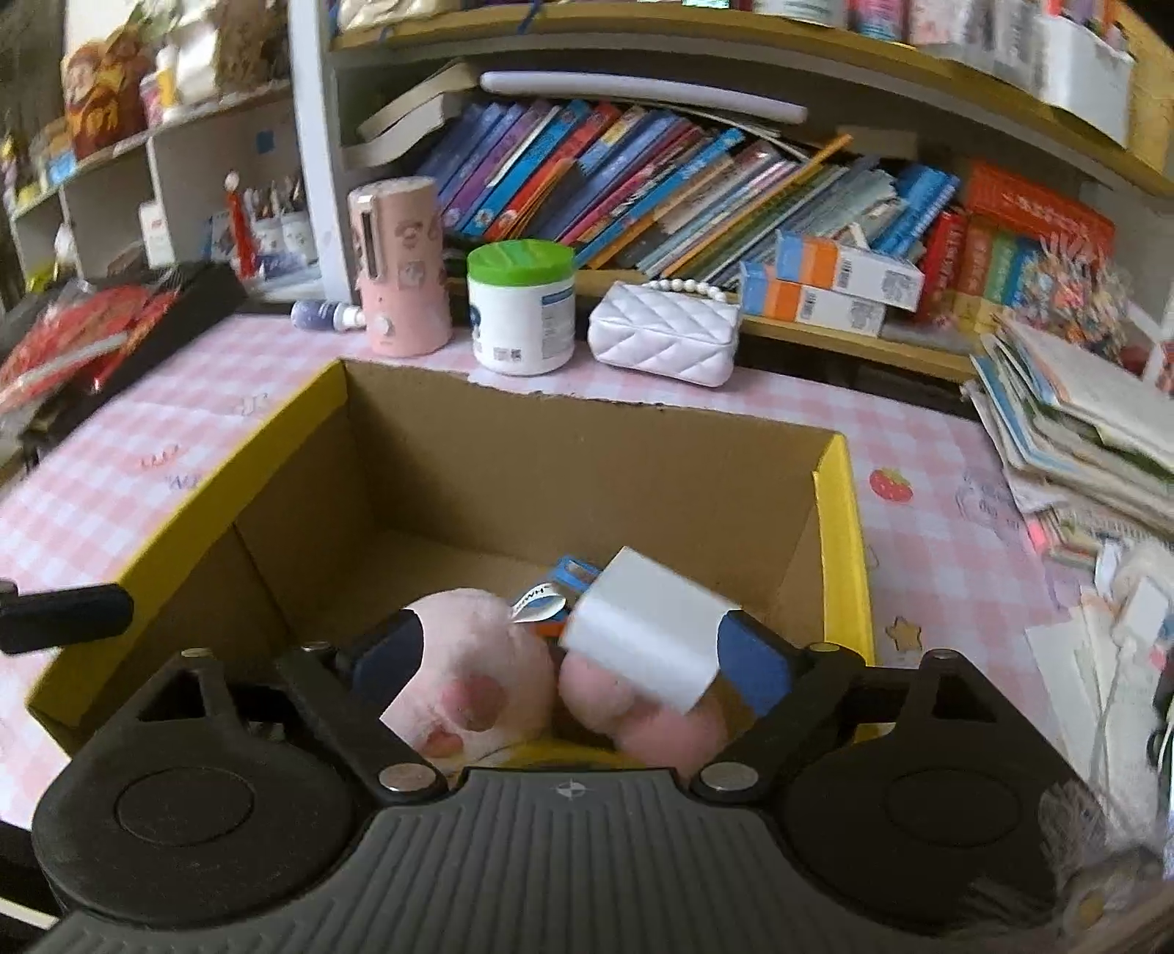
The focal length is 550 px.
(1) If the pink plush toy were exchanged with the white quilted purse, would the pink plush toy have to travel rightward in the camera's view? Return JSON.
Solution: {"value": "yes"}
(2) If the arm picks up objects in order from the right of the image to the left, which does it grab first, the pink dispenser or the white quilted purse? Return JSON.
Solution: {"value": "the white quilted purse"}
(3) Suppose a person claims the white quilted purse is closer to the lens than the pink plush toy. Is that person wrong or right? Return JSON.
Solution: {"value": "wrong"}
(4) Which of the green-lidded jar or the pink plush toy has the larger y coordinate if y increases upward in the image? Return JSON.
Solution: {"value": "the green-lidded jar"}
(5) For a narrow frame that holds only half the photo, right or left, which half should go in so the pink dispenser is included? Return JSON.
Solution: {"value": "left"}
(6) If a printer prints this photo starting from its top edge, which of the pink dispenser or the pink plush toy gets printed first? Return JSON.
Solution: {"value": "the pink dispenser"}
